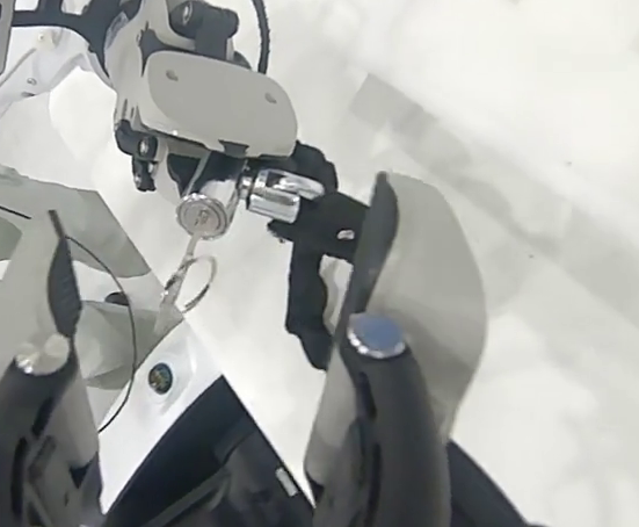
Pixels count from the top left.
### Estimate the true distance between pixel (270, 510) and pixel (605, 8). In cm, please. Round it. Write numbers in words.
eighty centimetres

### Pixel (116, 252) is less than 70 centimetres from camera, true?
no

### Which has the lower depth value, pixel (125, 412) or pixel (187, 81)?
pixel (187, 81)

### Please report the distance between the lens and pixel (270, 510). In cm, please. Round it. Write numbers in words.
eighty-nine centimetres

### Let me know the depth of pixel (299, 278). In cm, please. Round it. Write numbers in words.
forty-one centimetres

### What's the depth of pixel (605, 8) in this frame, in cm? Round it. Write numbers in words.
thirty-one centimetres

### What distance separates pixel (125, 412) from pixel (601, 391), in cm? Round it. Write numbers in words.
ninety centimetres

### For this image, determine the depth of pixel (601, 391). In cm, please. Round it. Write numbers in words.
thirty-three centimetres

